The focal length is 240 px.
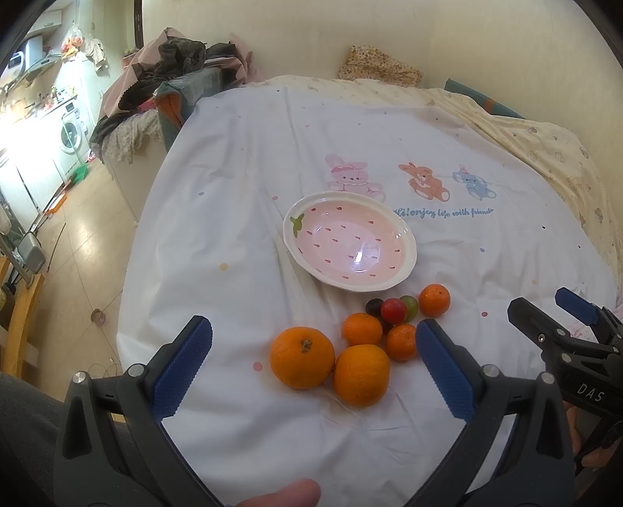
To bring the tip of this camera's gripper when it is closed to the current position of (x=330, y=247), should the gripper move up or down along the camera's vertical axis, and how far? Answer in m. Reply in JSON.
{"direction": "up", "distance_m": 0.038}

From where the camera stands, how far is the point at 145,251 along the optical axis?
0.30 meters

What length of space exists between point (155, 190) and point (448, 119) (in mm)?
975

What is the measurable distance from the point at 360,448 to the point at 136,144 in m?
0.89

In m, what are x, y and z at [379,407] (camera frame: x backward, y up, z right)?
(-0.197, -0.158, 0.066)

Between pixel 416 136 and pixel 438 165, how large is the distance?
0.17 metres

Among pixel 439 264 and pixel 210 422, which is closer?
pixel 210 422

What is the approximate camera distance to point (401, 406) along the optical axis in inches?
7.66

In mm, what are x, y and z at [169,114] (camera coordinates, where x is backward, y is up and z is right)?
(-379, 285, -302)

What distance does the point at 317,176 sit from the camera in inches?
18.26

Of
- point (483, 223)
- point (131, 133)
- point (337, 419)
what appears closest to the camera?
point (337, 419)

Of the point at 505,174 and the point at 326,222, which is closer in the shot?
the point at 326,222

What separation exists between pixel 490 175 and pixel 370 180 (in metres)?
0.42

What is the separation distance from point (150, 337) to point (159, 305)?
0.134ft

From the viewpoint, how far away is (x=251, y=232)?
0.33 m

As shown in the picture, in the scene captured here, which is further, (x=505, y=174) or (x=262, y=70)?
(x=262, y=70)

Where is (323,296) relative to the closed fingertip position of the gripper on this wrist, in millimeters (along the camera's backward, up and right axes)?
(-160, -22, 14)

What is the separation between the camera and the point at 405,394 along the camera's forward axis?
0.21 m

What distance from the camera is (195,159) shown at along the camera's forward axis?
1.352 ft

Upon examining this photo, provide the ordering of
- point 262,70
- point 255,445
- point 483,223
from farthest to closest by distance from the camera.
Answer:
point 262,70 > point 483,223 > point 255,445

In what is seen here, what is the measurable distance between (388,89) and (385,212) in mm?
1035

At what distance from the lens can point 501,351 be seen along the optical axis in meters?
0.22

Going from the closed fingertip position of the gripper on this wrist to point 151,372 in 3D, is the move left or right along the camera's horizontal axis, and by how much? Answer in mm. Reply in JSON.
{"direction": "left", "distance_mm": 56}

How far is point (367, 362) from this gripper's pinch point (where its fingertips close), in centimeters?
10.8

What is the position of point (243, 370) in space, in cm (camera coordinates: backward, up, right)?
(-21.0, -12.0, -6.9)

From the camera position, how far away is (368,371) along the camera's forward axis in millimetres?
191

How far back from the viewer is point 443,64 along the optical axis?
45.78 inches
